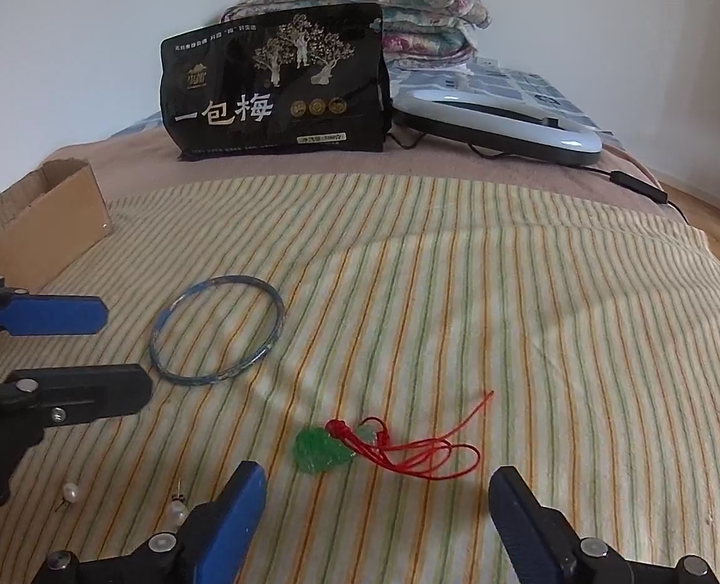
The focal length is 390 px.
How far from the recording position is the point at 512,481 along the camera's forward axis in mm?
87

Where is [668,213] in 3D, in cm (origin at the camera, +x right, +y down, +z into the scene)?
(30.6, -9.8, 29.4)

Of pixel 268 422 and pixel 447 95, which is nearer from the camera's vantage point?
pixel 268 422

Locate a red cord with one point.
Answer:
[420, 447]

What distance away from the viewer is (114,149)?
0.492 metres

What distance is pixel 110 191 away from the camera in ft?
1.147

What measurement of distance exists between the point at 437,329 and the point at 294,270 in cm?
8.2

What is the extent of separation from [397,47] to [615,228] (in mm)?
932

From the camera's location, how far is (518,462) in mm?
118

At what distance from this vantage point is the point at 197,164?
36.9 centimetres

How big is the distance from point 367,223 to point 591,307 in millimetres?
138

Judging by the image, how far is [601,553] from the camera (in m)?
0.054

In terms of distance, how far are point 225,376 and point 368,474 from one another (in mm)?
72

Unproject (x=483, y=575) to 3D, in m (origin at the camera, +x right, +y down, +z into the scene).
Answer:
(0.038, 0.085, 0.089)

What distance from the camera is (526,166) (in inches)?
13.00

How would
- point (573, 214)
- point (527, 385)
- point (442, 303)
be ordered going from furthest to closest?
point (573, 214)
point (442, 303)
point (527, 385)

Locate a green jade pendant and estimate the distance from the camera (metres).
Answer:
(322, 450), 0.126 metres

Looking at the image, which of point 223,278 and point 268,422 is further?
point 223,278

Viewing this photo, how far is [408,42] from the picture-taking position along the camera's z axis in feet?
2.963
